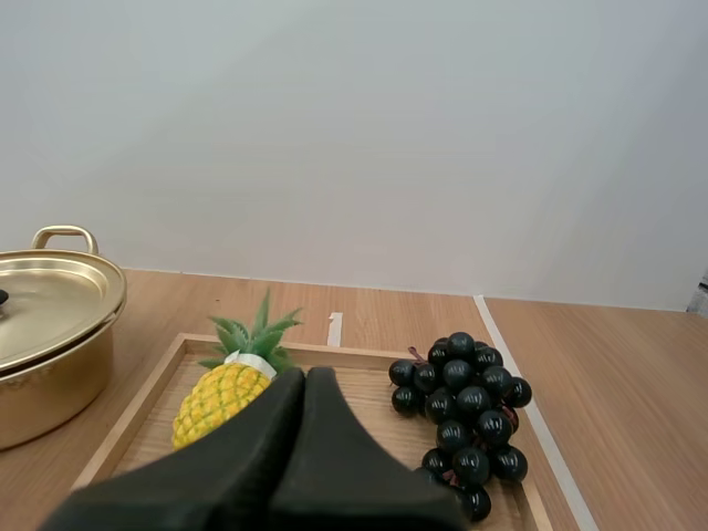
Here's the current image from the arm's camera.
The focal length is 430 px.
Query: how far away is the spot at [459, 118] from the camera in this shot
Round it. Don't use digits.
Result: Forty-two centimetres.
Query: Pick the nearer of the spot at [573, 116] and the spot at [30, 231].
Result: The spot at [573, 116].
Query: Please tell me the depth of the spot at [292, 246] as seen from the camera. Round it. Don't use digits.
Result: Forty-nine centimetres.
